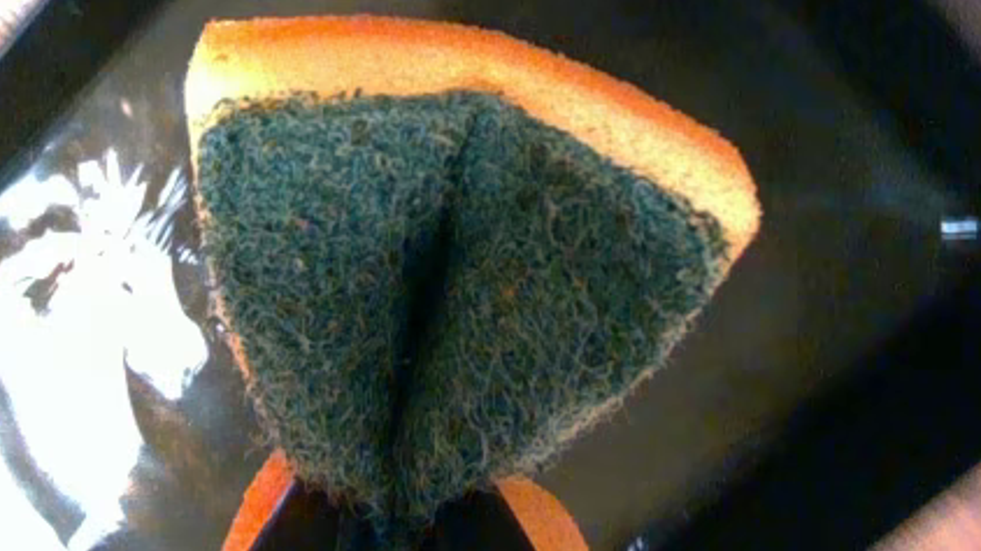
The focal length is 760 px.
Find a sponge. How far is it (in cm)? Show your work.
Location: (484, 219)
Edges: (277, 19), (598, 414)
Span in the image = √((598 - 277)² + (414 - 19)²) = 509 px
True span ≈ 4.8 cm
Distance = focal length · true span / span in the image = 760 · 4.8 / 509 = 7.2 cm
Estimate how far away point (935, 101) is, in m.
0.149
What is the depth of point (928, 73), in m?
0.144
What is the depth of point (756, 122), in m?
0.170
